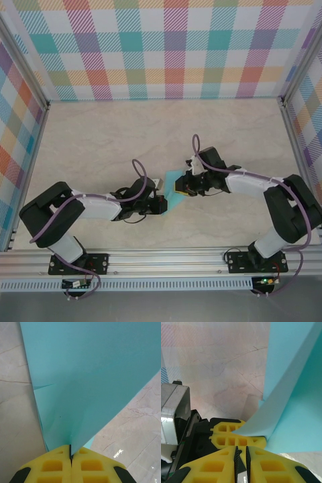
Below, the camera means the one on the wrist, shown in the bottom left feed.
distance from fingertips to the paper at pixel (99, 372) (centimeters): 6.7
